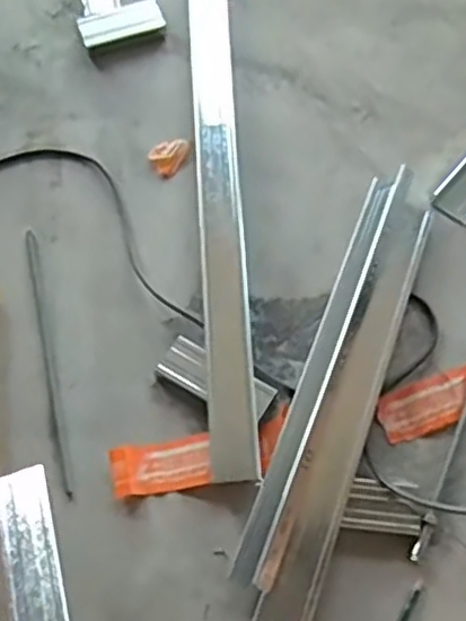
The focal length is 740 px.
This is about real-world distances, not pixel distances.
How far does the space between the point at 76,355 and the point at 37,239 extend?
0.149 meters

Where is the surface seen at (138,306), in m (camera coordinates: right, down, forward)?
(-0.106, -0.004, 0.822)

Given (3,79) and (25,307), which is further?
(3,79)

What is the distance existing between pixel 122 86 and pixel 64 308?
0.312 m

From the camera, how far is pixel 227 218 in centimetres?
85.4

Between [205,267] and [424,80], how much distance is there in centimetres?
38.3

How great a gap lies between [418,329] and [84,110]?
48.1 centimetres

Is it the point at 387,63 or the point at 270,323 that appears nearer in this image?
the point at 270,323

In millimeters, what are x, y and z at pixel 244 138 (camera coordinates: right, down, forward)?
(12, -206, 910)

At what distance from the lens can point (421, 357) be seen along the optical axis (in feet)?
2.674

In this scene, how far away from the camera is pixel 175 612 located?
2.287ft

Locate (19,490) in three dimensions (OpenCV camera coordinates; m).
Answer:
(-0.191, 0.161, 0.641)

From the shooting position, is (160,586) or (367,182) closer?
(160,586)

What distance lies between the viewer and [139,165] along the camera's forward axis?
0.888 meters

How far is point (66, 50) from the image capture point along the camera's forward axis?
3.137 ft

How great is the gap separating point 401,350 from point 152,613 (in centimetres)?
37.4

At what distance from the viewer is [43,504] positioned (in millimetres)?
633

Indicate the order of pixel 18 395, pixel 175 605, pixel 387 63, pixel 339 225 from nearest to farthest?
pixel 175 605 → pixel 18 395 → pixel 339 225 → pixel 387 63

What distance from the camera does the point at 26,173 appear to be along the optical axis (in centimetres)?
88.2

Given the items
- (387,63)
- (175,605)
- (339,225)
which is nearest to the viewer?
(175,605)

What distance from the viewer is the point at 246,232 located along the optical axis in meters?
0.850

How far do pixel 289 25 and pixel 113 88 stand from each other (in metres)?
0.239

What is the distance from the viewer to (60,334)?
808mm
